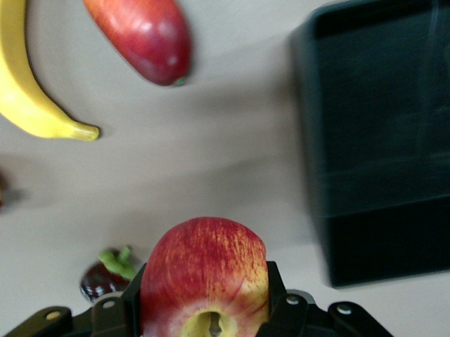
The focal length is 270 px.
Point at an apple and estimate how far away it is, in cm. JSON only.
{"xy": [205, 282], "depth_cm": 12.2}
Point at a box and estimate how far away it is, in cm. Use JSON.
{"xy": [370, 60], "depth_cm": 26.0}
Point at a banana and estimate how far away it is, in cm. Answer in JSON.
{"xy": [25, 104], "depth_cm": 24.8}
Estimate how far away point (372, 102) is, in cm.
27.8
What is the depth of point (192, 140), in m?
0.29
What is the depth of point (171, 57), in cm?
21.5
